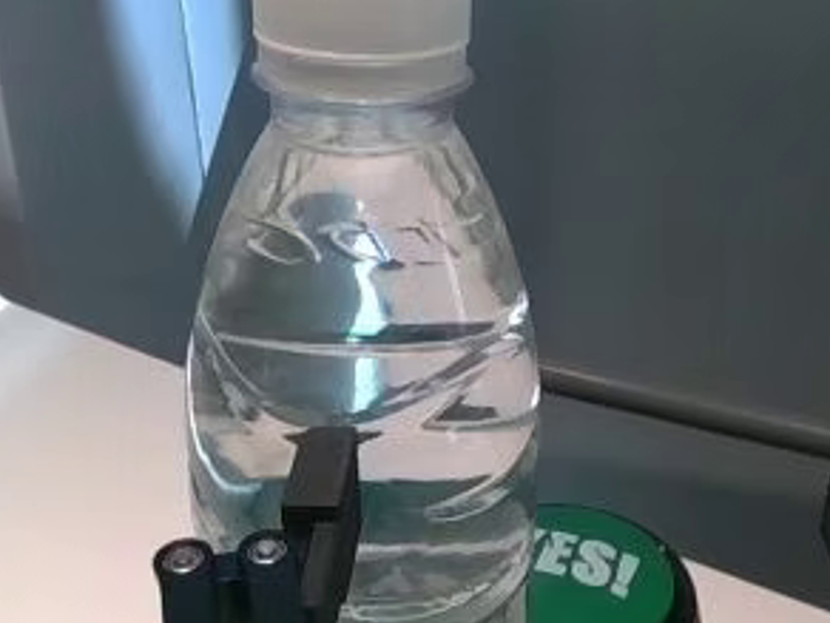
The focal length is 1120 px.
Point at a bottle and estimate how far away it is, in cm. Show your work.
Location: (365, 300)
Opposite edges: (194, 325), (530, 325)
Size in pixels = 530 - 194 = 336 px
Real size: about 5.4 cm
Depth = focal length * real size / size in pixels = 1120 * 5.4 / 336 = 18.0 cm
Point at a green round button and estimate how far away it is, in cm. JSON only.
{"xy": [601, 576], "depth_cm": 32.2}
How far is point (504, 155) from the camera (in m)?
0.917
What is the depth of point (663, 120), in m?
0.857
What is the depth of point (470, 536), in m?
0.189
